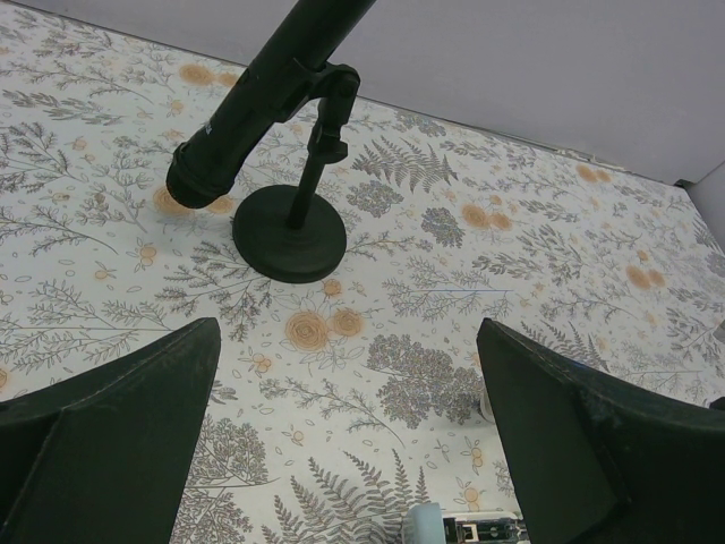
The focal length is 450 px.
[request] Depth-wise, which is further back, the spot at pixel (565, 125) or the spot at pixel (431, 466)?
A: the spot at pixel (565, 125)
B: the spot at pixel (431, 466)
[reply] A
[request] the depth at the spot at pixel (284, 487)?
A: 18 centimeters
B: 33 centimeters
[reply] B
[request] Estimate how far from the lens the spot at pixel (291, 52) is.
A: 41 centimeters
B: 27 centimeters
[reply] B
